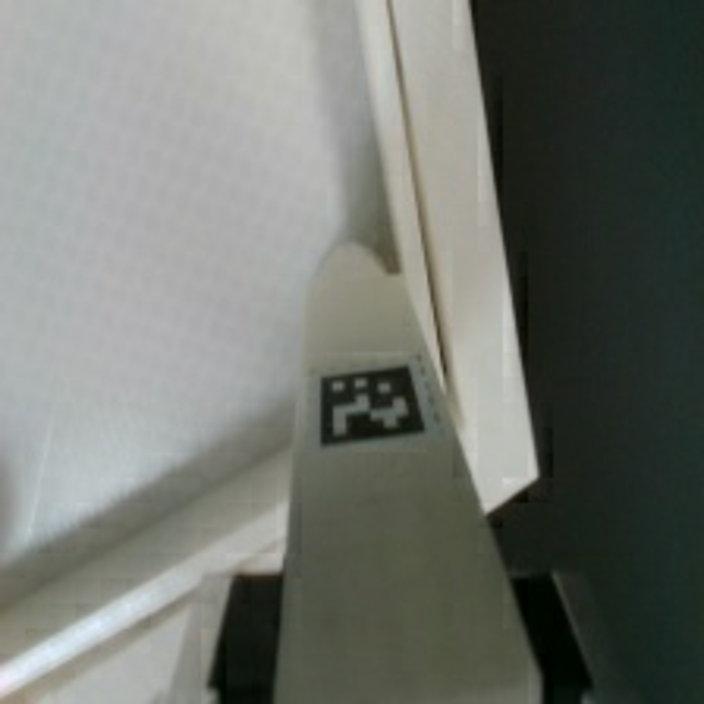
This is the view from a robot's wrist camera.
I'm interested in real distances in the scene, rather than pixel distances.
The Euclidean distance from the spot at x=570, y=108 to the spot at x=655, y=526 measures 105 mm.
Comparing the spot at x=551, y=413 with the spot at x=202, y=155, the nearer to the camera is the spot at x=202, y=155.
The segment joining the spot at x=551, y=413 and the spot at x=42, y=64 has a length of 188 mm.
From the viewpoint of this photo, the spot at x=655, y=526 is 203 mm away.
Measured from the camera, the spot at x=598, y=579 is 206 mm away.
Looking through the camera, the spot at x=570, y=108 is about 171 mm away.
